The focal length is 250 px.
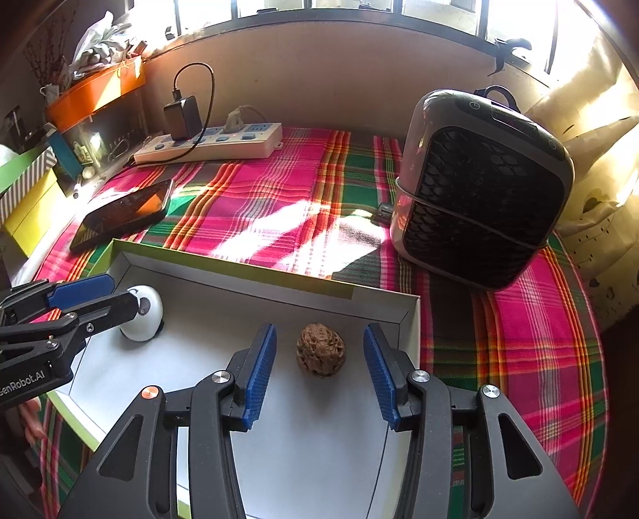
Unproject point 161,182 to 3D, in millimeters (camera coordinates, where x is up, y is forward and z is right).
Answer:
(106, 249, -194)

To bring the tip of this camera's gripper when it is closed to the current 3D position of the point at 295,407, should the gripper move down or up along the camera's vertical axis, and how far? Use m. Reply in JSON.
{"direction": "down", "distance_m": 0.042}

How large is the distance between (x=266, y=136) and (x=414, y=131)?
0.709ft

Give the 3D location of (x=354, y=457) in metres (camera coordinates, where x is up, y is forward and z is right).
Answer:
(-0.103, 0.103, 0.020)

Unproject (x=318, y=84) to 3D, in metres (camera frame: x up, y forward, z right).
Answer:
(0.302, 0.322, 0.000)

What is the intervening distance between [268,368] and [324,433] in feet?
0.178

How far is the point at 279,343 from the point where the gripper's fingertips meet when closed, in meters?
0.031

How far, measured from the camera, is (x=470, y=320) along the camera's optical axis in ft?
0.507

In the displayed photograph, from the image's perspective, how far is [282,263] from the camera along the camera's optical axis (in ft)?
0.606

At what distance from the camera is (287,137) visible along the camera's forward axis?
0.335 m

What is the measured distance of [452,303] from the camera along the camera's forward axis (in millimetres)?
163

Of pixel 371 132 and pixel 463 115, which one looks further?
pixel 371 132

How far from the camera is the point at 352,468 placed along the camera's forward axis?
9.9cm

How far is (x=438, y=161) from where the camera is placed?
115 millimetres

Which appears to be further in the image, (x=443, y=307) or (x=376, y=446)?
(x=443, y=307)

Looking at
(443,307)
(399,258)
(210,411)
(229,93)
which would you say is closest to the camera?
(210,411)

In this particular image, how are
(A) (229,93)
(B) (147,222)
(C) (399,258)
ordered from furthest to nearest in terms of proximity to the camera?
1. (A) (229,93)
2. (B) (147,222)
3. (C) (399,258)

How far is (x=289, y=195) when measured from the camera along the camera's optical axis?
24.0cm

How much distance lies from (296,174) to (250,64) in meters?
0.271

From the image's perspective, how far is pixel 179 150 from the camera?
0.287m

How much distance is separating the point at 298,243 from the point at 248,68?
1.210 feet

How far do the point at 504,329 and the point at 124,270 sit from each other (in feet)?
1.074

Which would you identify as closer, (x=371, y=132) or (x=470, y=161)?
(x=470, y=161)

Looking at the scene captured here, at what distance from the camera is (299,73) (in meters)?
0.312

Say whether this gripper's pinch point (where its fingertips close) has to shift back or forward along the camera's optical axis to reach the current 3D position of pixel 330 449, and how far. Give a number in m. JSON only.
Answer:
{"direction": "back", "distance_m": 0.022}

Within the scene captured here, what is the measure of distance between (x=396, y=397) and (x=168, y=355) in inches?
5.66

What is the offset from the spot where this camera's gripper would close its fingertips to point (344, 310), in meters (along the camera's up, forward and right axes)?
(0.011, 0.021, 0.015)
